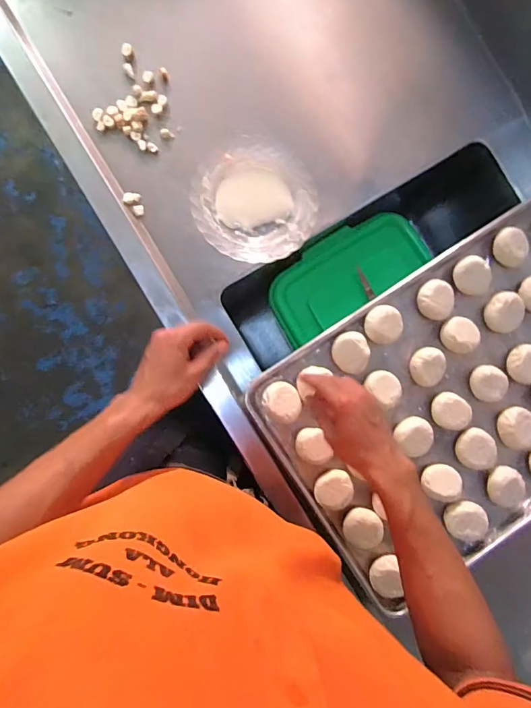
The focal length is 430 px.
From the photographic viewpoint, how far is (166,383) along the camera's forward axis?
0.46 meters

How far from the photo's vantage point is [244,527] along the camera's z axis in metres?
0.39

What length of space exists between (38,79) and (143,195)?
237mm

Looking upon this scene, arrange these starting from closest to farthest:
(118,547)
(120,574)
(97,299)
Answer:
(120,574)
(118,547)
(97,299)

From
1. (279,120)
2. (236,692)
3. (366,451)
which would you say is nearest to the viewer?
(236,692)

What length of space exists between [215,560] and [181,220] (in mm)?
490

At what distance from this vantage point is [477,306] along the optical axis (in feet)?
2.23

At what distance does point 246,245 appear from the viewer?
0.64 m

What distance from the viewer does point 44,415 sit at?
1.45m

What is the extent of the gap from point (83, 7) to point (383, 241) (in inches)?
23.95

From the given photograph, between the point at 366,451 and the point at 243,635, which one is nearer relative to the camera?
the point at 243,635

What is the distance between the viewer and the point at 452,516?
632 mm

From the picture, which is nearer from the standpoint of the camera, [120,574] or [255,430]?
[120,574]

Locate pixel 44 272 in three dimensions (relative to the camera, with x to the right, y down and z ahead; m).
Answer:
(-0.787, -0.292, 1.528)

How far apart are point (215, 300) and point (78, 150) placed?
1.008ft

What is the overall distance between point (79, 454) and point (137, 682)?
0.27 m

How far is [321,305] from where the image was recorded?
71.9 centimetres

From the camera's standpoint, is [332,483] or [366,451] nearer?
[366,451]

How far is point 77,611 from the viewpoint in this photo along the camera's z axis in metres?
0.20

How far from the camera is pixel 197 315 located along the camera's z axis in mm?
642

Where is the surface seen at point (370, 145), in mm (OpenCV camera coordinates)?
(173, -341, 703)

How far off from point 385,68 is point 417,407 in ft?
1.81

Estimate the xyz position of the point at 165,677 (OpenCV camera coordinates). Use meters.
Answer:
(-0.045, 0.146, 0.193)
